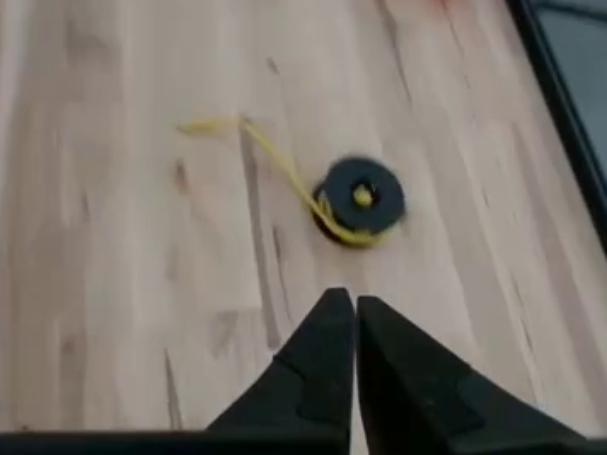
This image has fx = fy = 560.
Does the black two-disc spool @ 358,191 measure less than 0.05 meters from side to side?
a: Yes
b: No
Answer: b
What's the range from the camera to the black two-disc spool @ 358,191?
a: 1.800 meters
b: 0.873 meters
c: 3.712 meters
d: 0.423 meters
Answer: d
